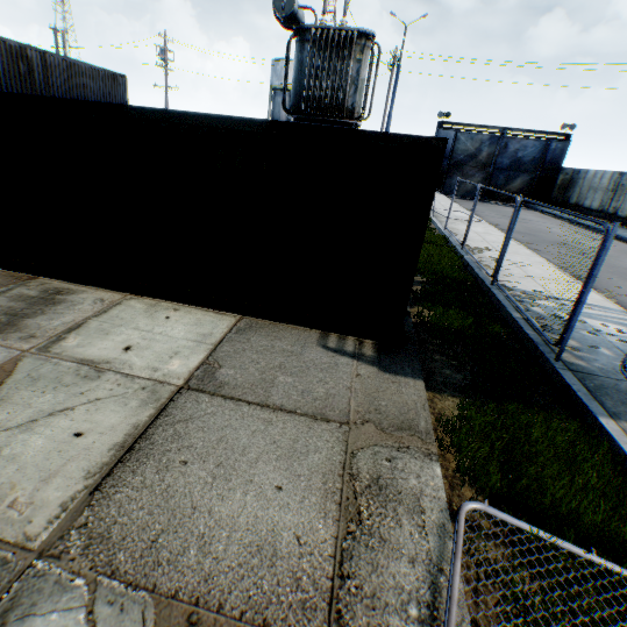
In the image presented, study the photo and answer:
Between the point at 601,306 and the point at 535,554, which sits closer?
the point at 535,554

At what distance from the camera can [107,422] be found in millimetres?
3629

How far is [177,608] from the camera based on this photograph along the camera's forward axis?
92.2 inches

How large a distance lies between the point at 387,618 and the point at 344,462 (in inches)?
49.8

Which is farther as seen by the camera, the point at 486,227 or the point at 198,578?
the point at 486,227

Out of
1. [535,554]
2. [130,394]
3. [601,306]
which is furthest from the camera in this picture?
[601,306]

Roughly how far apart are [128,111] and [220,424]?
4691 mm

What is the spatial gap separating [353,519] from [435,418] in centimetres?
205

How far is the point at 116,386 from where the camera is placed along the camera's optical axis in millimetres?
4134

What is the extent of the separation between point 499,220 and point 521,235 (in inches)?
195

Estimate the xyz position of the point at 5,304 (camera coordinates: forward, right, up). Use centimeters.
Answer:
(548, -477, 15)

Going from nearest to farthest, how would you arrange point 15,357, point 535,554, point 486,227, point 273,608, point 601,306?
point 273,608, point 535,554, point 15,357, point 601,306, point 486,227

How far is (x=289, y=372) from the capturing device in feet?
16.0

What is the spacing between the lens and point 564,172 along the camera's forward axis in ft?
111

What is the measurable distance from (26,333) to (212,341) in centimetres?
248

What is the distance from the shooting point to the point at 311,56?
12733 millimetres

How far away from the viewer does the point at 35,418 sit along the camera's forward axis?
3.54m

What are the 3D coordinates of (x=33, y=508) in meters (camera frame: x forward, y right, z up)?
(2.75, -2.12, -1.47)

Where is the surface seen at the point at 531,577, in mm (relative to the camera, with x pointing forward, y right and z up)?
(3069, 1673, -2042)

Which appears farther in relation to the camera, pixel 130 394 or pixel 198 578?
pixel 130 394

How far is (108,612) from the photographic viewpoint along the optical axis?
2266 mm

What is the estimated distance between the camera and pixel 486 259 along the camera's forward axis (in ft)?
40.0

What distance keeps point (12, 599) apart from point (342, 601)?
2056 millimetres
